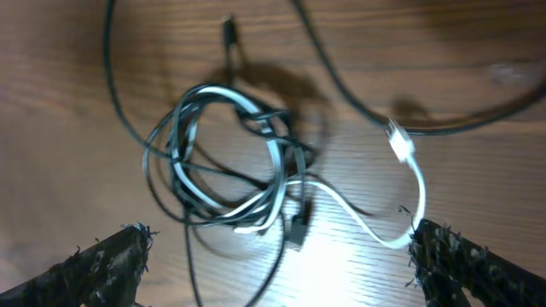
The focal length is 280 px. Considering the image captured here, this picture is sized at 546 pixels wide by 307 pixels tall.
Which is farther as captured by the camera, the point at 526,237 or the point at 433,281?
the point at 526,237

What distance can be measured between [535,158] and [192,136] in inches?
10.26

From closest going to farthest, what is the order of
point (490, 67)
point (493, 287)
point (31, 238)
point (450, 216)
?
point (493, 287) < point (490, 67) < point (450, 216) < point (31, 238)

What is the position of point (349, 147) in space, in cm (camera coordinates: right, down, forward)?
(6.2, -0.4, 21.7)

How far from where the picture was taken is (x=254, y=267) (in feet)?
0.876

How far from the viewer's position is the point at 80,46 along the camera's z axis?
0.291 meters

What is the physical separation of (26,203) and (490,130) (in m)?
0.521

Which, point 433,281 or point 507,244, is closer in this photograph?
point 433,281

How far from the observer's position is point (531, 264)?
0.623 ft

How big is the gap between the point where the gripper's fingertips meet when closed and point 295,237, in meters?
0.144

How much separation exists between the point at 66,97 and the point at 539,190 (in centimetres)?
43.7

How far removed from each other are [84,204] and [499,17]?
0.430 meters

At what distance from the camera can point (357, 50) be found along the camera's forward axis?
7.97 inches

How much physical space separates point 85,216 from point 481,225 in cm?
40.3

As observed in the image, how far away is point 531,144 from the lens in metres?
0.178

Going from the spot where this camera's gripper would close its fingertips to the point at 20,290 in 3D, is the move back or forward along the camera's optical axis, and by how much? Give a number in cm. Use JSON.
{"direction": "back", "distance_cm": 3.6}

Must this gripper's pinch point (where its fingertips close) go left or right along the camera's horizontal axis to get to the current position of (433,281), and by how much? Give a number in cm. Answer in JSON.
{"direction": "right", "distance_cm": 4.5}

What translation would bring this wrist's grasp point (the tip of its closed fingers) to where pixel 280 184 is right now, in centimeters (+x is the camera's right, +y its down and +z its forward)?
(0.8, -1.0, 11.4)

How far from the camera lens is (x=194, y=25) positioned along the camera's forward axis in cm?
24.2

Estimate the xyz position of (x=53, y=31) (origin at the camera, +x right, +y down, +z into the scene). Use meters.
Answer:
(-0.238, -0.132, 0.300)

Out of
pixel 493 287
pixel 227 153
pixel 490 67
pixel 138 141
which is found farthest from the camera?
pixel 138 141

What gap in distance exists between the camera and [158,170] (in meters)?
0.285

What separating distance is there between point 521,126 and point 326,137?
0.414 feet

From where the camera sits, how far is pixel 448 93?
0.188 m

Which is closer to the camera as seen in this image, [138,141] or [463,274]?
[463,274]

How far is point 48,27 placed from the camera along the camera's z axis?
0.301 m

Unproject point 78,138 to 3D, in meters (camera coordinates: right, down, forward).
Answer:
(-0.221, -0.016, 0.316)
